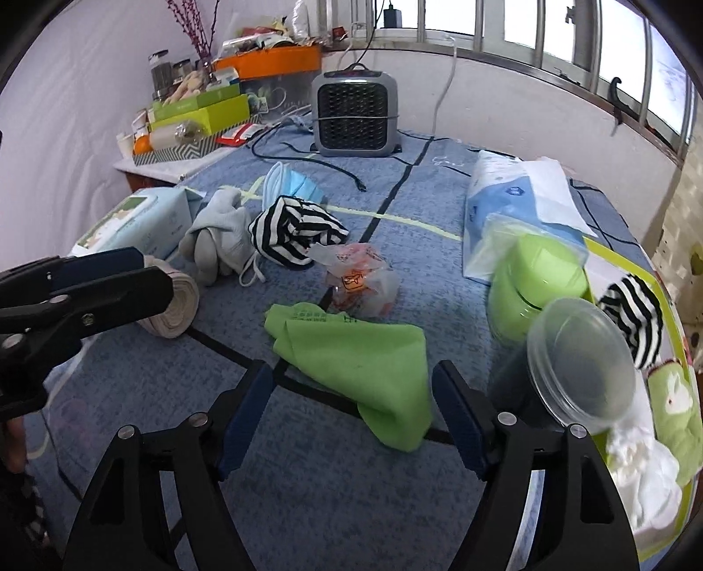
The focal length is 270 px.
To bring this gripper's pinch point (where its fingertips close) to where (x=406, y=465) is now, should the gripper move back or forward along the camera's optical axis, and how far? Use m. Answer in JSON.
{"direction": "back", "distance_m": 0.021}

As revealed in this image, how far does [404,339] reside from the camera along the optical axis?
0.139m

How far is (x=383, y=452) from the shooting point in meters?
0.114

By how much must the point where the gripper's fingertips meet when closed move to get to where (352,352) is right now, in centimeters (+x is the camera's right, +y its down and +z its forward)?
(0.1, -0.7, 0.7)

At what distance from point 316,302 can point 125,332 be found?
15.7 centimetres

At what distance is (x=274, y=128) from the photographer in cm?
42.7

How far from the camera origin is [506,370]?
0.125m

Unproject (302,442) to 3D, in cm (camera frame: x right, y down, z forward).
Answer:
(-2.3, 7.2, 11.7)

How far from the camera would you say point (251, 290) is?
18.4 centimetres

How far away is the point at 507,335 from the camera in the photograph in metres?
0.145

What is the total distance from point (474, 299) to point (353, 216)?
0.131 metres

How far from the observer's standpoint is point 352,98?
0.284 metres

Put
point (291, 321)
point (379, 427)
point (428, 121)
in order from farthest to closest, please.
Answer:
1. point (428, 121)
2. point (291, 321)
3. point (379, 427)

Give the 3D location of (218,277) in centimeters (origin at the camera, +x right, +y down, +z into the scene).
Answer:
(-10.2, -1.4, 19.3)

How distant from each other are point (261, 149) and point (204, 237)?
0.289 meters

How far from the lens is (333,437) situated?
0.390 feet

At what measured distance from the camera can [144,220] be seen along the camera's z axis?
0.584 feet

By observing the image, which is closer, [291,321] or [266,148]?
[291,321]

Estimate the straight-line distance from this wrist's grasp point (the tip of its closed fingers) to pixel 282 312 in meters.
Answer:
0.058

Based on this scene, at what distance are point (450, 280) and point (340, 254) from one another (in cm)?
8.8

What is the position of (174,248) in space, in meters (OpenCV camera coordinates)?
(-0.171, -0.045, 0.223)

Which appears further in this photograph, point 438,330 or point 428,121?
point 428,121

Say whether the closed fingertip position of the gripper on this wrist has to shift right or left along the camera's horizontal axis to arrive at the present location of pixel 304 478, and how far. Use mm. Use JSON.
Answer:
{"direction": "left", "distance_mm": 22}

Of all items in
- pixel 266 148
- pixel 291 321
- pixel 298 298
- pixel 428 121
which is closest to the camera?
pixel 291 321

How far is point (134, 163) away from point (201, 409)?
80.7cm

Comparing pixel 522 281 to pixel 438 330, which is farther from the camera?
pixel 438 330
